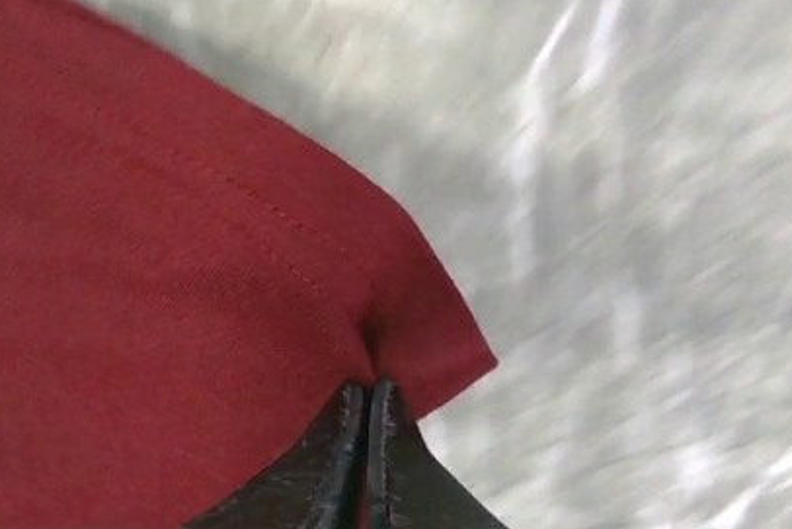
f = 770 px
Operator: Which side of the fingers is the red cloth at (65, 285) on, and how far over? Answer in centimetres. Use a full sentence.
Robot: The left/right gap between the gripper fingers and the red cloth at (65, 285) measures 6.4 centimetres left.
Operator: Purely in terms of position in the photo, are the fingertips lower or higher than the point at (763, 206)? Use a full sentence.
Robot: The fingertips are lower in the photo.
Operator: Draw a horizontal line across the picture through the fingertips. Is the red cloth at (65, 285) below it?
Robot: No.
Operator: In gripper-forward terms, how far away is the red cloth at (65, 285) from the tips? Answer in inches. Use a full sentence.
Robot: Moving straight along its axis, the tool tip reaches the level of the red cloth at (65, 285) after 0.9 inches.
